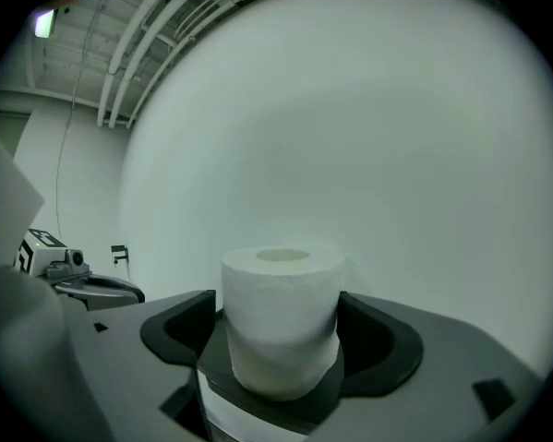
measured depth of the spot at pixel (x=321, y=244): 13.9 centimeters
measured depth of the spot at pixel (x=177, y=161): 27.6 centimeters
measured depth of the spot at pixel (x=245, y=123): 18.7 centimeters
